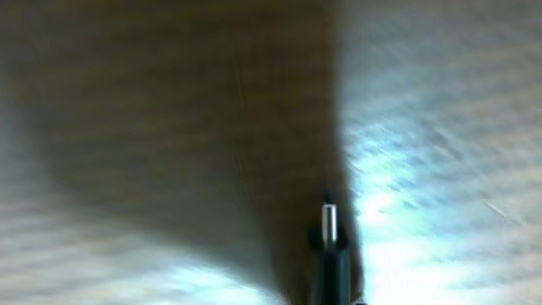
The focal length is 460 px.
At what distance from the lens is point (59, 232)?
0.269 feet

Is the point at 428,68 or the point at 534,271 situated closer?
the point at 428,68

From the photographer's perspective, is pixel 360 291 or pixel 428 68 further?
pixel 360 291

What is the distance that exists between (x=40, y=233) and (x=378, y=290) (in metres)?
0.07

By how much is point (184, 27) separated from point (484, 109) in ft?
0.15

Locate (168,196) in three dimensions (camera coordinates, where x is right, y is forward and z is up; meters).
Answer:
(-0.017, 0.078, -0.008)

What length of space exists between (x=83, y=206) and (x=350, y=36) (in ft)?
0.17

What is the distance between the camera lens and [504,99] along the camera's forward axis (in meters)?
0.07

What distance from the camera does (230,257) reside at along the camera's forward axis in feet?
0.28

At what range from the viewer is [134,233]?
0.08 m

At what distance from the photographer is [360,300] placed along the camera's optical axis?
0.307 ft

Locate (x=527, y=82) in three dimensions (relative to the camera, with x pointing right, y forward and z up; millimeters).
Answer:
(40, 67, 11)

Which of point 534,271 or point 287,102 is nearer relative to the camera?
point 287,102

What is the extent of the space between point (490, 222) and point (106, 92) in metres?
0.07

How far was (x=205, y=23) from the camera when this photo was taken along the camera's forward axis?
0.207 ft

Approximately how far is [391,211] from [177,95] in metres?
0.04

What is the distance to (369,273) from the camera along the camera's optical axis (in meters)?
0.09

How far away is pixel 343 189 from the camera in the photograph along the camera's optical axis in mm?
78

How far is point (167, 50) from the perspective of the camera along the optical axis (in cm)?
6.5

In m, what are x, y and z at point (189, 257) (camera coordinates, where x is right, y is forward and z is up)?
(-0.015, 0.086, -0.020)

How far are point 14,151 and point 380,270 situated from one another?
0.07 m
